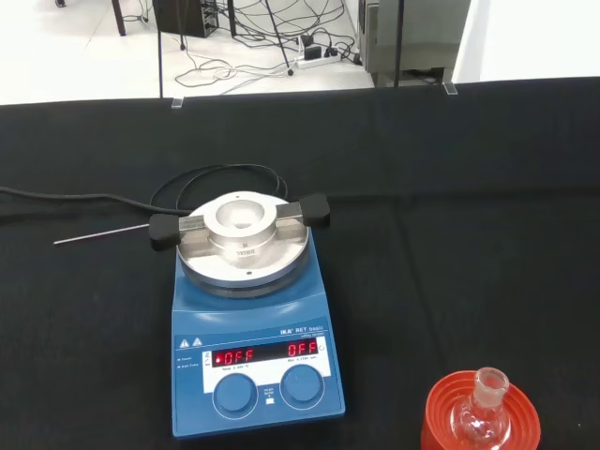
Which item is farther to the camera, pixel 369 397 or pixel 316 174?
pixel 316 174

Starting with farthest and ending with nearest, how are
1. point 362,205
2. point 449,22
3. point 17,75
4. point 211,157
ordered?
point 17,75 > point 449,22 > point 211,157 > point 362,205

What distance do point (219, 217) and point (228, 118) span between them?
0.421 m

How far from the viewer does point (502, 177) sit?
2.747 ft

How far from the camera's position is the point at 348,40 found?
9.630 ft

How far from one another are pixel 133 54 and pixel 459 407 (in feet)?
8.930

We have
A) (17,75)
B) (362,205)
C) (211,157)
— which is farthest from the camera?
(17,75)

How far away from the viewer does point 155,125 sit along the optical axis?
0.979m

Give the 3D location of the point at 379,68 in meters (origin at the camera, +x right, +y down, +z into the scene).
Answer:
(0.323, -0.665, 2.431)

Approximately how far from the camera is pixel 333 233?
0.751m

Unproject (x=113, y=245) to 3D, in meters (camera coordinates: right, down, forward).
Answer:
(-0.244, 0.025, 0.743)

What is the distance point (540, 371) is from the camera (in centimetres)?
58.3

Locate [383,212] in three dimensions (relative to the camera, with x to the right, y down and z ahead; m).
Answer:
(0.111, -0.018, 0.783)

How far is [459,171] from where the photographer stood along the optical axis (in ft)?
2.803

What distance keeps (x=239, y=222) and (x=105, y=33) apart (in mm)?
2801

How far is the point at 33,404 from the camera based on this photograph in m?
0.566

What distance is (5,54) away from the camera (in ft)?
9.399

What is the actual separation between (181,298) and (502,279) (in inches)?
14.67

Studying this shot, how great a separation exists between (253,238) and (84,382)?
224 mm

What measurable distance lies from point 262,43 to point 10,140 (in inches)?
85.09

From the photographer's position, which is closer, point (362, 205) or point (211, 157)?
point (362, 205)

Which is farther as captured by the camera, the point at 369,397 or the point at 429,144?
the point at 429,144

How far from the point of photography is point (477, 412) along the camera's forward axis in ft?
1.568
